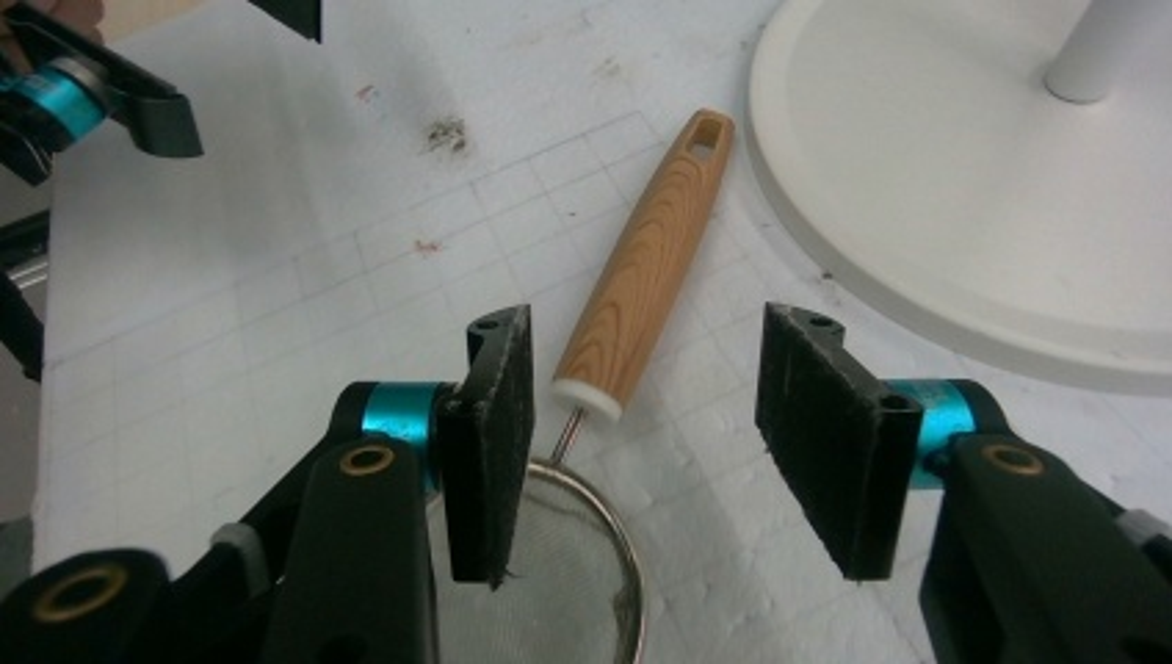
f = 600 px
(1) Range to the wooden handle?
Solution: That's 0.169 meters.
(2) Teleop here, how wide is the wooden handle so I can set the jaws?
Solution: About 0.021 meters.
